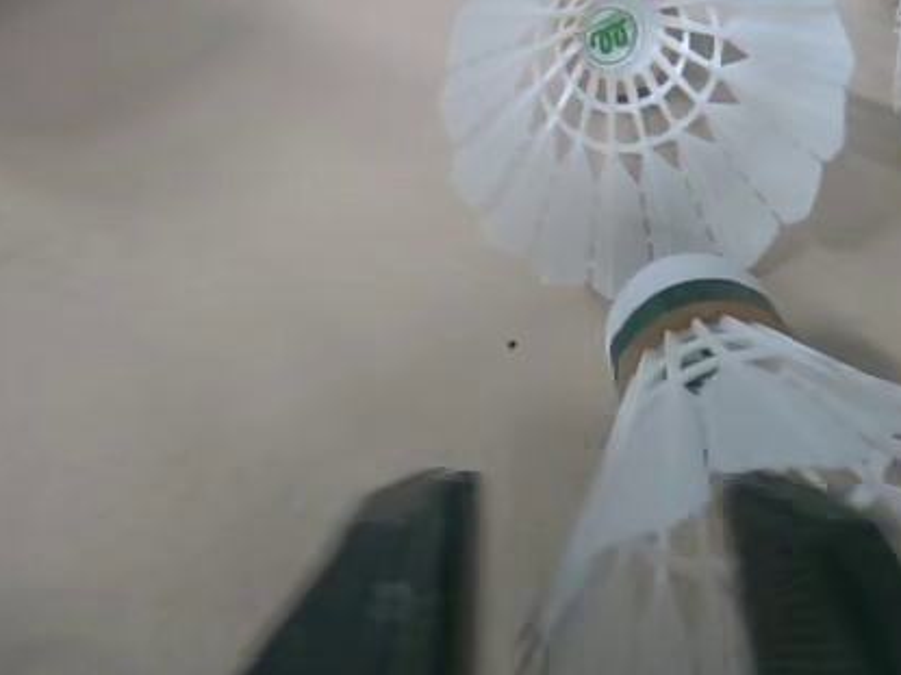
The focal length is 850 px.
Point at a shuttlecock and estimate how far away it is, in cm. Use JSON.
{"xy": [648, 94], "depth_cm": 14.6}
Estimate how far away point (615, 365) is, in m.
0.126
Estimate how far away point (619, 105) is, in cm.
14.8
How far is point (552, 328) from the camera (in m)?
0.150
